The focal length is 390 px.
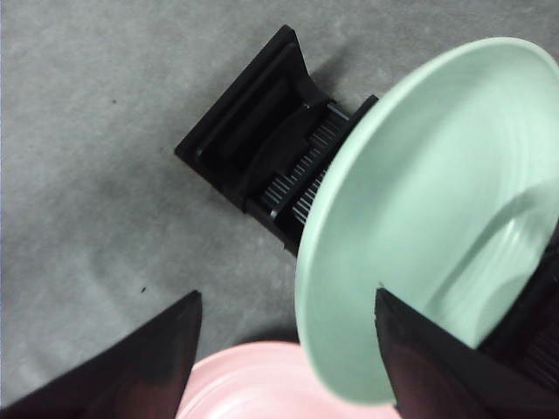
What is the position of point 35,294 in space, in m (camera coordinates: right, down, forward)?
(-0.216, 0.074, 0.340)

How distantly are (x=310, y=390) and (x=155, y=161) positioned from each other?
0.743 ft

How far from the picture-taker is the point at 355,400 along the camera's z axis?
7.98 inches

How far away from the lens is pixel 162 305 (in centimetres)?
31.8

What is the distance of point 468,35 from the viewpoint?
32.7 cm

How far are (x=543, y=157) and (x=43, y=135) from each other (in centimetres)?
41.1

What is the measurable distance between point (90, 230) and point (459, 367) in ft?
1.106

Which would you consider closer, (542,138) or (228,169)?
(542,138)

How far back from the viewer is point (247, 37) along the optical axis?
0.362m

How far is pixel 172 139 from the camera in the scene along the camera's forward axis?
0.351 metres

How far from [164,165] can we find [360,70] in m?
0.188

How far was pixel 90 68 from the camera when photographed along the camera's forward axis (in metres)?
0.385

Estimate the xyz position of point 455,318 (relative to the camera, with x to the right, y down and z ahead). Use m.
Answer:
(0.107, 0.070, 0.252)

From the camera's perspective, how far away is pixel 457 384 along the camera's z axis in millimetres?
72

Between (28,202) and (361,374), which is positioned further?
(28,202)

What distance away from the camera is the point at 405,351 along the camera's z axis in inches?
3.71

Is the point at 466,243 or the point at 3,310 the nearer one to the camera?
the point at 466,243

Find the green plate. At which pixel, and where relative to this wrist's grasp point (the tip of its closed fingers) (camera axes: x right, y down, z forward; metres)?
[427,192], offset (0.075, -0.038, 0.091)
